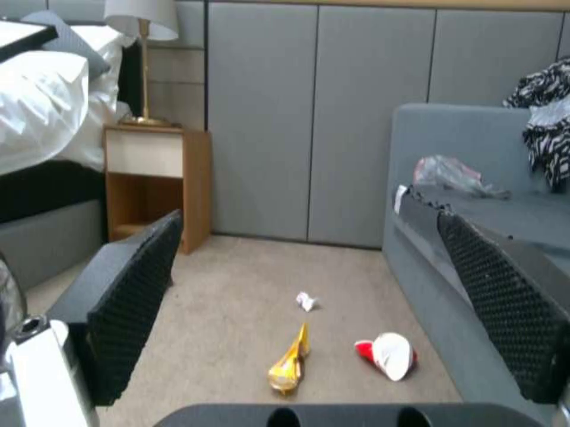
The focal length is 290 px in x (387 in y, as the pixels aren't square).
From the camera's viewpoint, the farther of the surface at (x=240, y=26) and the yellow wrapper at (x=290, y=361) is the surface at (x=240, y=26).
